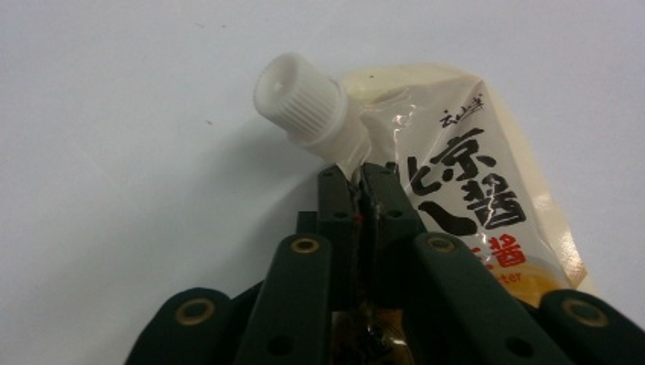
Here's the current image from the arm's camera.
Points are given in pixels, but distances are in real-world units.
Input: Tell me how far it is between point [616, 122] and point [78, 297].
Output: 20.2cm.
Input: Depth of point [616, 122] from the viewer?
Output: 12.5cm.
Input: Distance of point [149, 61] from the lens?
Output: 14.0cm.
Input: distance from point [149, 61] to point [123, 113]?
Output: 2.6cm.
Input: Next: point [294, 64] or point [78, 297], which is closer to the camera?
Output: Point [294, 64].
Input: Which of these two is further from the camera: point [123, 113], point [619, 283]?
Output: Point [123, 113].
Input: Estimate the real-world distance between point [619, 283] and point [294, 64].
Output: 12.1cm.
